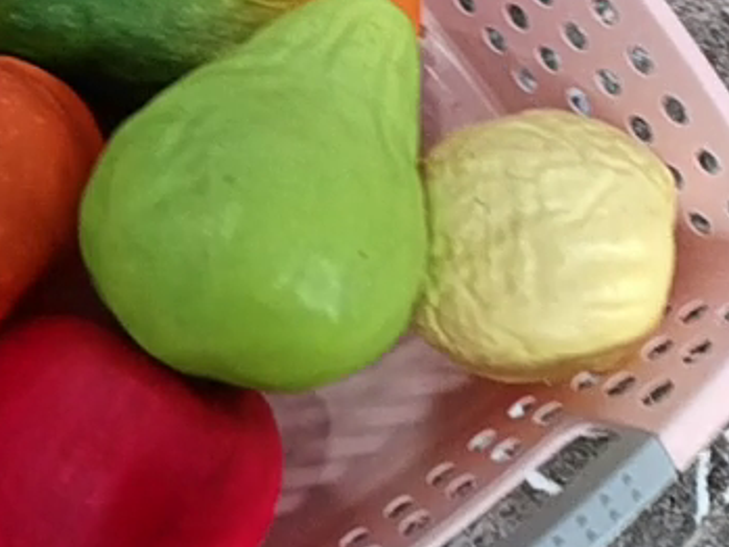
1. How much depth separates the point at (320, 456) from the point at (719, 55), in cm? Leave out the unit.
4.6
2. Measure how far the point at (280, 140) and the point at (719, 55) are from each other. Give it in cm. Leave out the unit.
20.7
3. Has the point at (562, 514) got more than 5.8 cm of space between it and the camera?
yes
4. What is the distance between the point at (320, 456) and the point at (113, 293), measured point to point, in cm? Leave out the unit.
9.7
